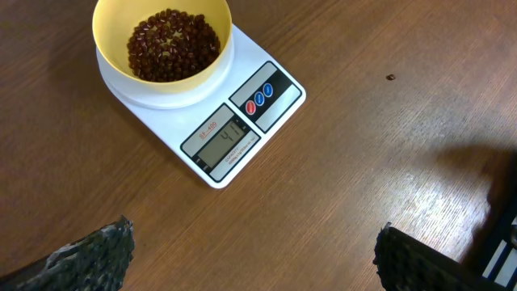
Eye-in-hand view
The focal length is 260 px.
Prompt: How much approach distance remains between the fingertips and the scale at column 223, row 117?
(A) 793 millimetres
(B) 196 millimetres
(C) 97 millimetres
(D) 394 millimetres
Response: B

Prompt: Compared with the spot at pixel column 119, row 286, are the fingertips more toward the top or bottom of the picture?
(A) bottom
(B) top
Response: B

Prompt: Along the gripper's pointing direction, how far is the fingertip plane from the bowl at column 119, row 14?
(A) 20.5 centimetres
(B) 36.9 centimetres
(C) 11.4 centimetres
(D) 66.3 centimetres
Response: A

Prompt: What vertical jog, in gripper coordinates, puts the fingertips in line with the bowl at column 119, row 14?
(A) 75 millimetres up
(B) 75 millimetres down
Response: A

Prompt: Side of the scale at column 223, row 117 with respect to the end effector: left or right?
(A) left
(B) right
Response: A

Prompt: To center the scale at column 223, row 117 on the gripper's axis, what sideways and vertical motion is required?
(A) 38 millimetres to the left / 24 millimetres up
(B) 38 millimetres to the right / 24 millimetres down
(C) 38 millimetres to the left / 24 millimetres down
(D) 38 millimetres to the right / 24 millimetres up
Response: C

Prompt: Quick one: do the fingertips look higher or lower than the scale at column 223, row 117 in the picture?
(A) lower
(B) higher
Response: A

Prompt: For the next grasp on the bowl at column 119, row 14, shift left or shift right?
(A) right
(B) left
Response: B

